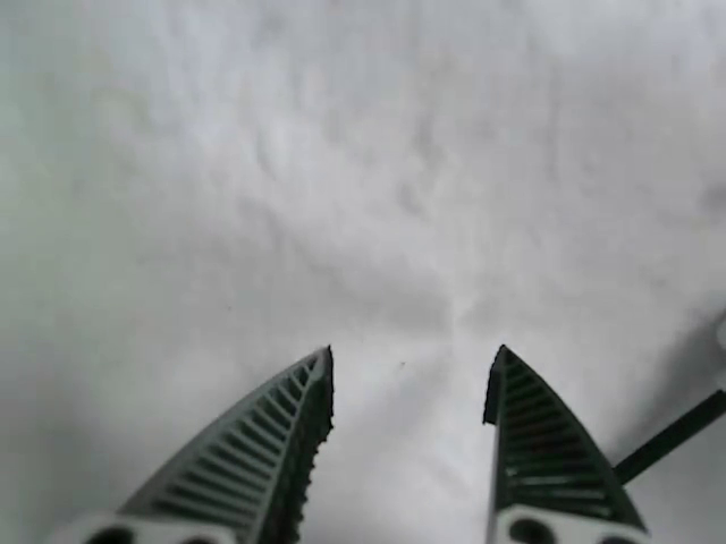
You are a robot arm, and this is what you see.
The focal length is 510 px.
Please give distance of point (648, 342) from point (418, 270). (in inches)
2.5 inches
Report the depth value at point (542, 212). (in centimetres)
13.4 centimetres
